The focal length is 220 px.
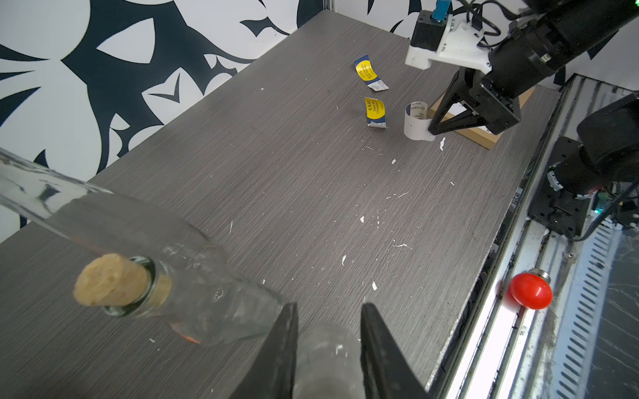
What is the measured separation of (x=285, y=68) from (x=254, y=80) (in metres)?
0.093

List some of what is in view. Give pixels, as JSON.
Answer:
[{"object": "glass", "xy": [327, 356]}, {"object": "label", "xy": [415, 121]}]

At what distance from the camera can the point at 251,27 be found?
62.6 cm

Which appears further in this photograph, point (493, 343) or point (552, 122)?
point (552, 122)

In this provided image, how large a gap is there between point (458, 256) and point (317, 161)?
0.982 ft

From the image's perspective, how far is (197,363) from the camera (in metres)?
0.318

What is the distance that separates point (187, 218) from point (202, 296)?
0.324 meters

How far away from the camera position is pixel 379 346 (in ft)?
0.230

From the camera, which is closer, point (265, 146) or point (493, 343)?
point (493, 343)

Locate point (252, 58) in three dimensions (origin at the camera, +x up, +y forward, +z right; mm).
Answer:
(374, 670, -221)

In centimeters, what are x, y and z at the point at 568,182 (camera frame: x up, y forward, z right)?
(1.4, 37.9, 41.2)

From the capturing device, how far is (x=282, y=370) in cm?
7.2

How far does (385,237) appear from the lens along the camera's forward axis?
0.383 meters

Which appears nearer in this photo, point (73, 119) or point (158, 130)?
point (73, 119)

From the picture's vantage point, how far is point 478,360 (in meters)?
0.298

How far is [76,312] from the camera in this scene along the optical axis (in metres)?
0.363

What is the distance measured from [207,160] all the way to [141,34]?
26.7 centimetres

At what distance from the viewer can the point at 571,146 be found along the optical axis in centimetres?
43.6
